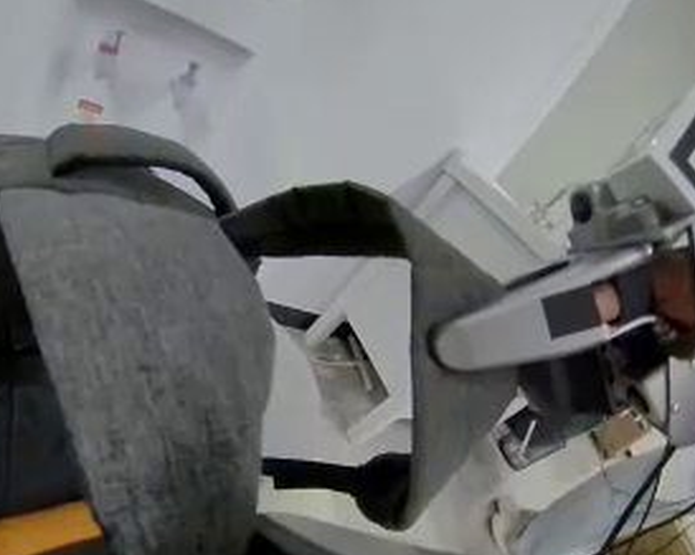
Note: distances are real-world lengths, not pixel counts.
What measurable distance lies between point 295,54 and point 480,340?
31.37 inches

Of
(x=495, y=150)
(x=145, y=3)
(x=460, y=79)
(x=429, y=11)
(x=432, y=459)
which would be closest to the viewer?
(x=432, y=459)

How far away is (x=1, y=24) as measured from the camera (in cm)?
44.6

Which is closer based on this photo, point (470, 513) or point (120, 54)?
point (120, 54)

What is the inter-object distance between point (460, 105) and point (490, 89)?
0.110 m

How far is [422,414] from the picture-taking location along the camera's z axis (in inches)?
7.15

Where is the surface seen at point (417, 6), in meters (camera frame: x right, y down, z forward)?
(0.193, -0.606, 0.830)

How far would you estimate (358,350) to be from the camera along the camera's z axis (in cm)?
153.6

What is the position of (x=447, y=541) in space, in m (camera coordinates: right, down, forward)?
(0.391, 0.849, 1.158)

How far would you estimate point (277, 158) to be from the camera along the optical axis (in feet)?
3.031

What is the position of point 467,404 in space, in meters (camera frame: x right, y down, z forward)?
(0.062, 0.060, 0.192)

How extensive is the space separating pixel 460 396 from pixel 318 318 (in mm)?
1217

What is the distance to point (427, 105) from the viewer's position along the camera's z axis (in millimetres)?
1020

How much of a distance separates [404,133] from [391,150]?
0.187 ft

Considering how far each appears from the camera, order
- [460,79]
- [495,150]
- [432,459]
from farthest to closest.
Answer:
[495,150], [460,79], [432,459]

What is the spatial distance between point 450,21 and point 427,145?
0.331 m

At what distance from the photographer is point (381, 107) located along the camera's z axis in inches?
38.05

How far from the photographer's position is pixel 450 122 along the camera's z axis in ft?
3.584

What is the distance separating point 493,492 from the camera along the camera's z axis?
155.5 centimetres

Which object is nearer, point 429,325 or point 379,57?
point 429,325

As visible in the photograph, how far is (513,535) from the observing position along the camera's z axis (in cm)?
125.0

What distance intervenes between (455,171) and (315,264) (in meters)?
0.495

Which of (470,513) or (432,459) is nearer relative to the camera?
(432,459)
